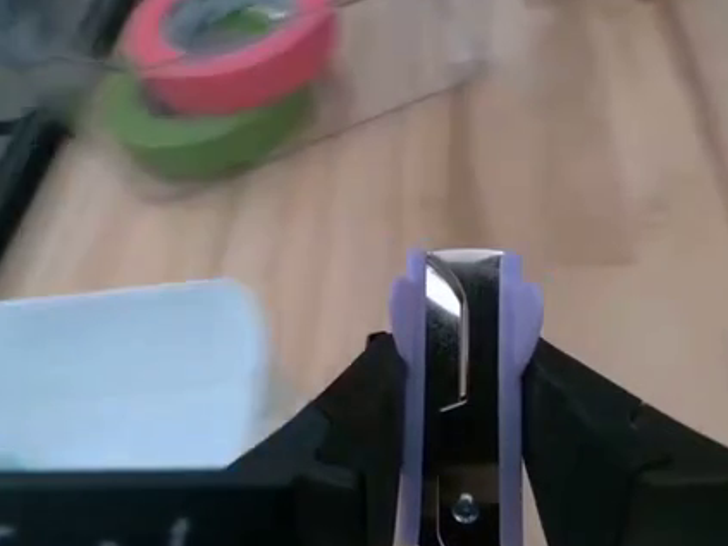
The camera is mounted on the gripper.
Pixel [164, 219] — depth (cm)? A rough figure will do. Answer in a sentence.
In camera coordinates, pixel [164, 219] has a depth of 32 centimeters.
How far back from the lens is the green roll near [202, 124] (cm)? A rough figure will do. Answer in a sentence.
The green roll near [202, 124] lies at roughly 32 centimeters from the camera.
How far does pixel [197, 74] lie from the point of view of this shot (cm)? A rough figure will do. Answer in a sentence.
The distance between the lens and pixel [197, 74] is 30 centimeters.
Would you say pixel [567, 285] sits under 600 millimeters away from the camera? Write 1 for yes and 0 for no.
1
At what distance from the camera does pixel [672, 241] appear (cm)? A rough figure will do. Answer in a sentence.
Looking through the camera, pixel [672, 241] is about 25 centimeters away.
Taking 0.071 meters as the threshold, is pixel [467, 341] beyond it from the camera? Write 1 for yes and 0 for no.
1
